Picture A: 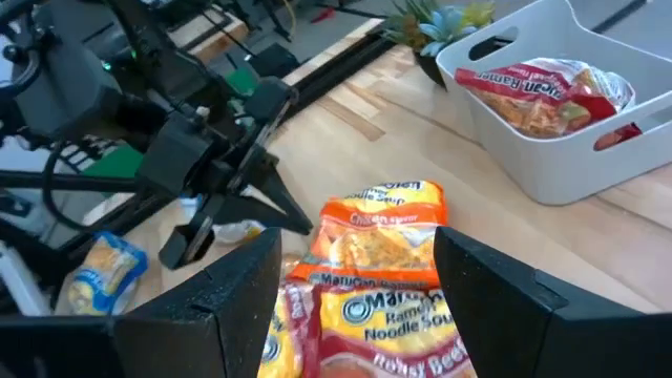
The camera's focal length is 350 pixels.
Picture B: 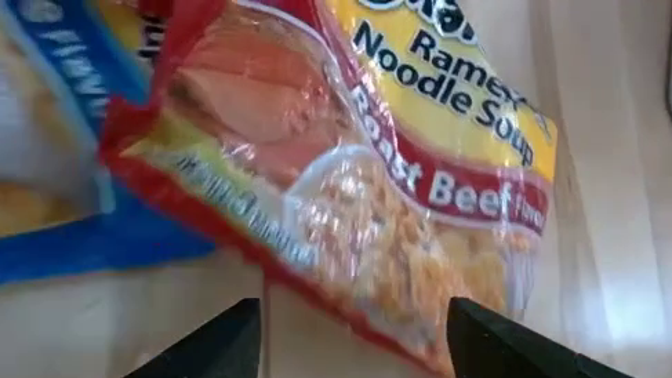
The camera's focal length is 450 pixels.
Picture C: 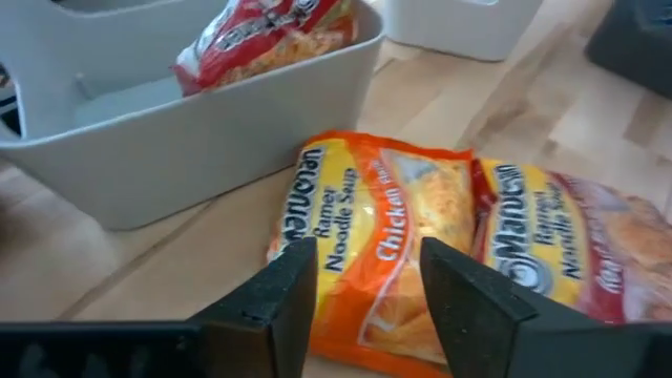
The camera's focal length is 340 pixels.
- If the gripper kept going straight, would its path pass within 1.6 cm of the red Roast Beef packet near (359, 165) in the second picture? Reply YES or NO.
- NO
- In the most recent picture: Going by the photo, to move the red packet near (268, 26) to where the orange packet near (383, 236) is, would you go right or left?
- right
